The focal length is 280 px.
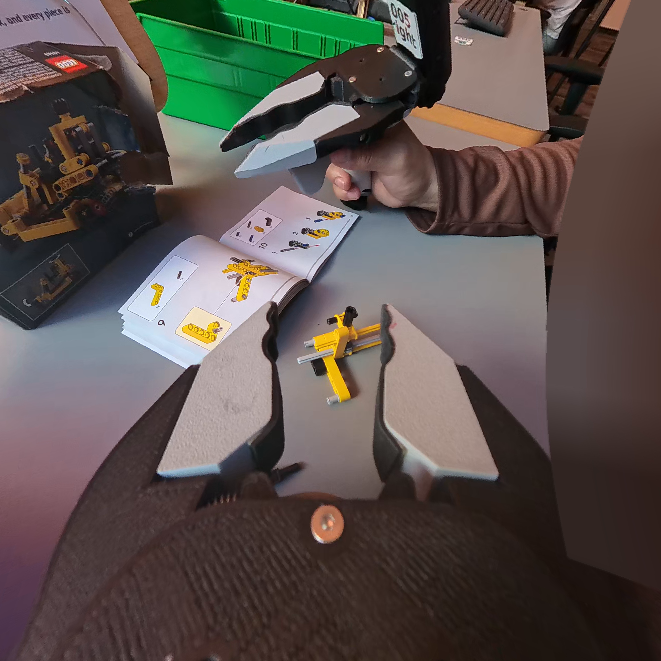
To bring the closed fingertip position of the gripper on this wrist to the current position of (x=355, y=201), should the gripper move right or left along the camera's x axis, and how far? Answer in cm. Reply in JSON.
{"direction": "right", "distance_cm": 2.9}

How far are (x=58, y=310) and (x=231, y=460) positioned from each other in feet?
0.808

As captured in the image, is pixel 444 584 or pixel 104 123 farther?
pixel 104 123

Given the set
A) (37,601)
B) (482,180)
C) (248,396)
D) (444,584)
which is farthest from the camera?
(482,180)

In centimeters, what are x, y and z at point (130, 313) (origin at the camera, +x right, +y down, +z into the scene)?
(-14.3, -1.2, 19.8)

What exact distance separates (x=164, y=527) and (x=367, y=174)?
0.315m

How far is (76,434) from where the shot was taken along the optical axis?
171 mm

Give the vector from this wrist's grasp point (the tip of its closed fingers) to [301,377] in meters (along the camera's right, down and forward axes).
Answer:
(-0.021, 0.050, 0.055)

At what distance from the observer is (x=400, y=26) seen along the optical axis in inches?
8.03

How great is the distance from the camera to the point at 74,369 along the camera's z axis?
192mm

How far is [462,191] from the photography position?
294 millimetres

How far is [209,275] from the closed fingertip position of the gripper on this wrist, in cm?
11.3

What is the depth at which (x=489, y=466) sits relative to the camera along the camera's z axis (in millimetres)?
63

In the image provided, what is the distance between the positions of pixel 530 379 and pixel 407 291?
124 millimetres

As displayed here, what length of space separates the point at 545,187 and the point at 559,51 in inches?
107.98

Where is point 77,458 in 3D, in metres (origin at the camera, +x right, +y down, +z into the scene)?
(-0.150, 0.076, 0.165)

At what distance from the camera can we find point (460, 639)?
38 mm

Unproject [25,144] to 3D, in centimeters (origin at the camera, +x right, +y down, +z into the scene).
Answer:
(-17.4, -10.6, 15.8)

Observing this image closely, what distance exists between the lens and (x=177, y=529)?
49 millimetres

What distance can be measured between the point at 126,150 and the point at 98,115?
2.5 cm

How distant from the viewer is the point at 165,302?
20.1cm

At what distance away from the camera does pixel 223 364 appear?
0.302ft

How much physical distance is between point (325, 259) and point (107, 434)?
0.215 m

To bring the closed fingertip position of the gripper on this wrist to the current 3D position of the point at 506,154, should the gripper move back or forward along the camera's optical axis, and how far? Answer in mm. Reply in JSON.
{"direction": "forward", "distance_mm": 155}

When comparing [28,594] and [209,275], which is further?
[209,275]

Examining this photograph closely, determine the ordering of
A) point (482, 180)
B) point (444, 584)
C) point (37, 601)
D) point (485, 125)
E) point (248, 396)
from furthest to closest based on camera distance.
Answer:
point (485, 125) → point (482, 180) → point (37, 601) → point (248, 396) → point (444, 584)

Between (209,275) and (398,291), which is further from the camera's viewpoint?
(398,291)
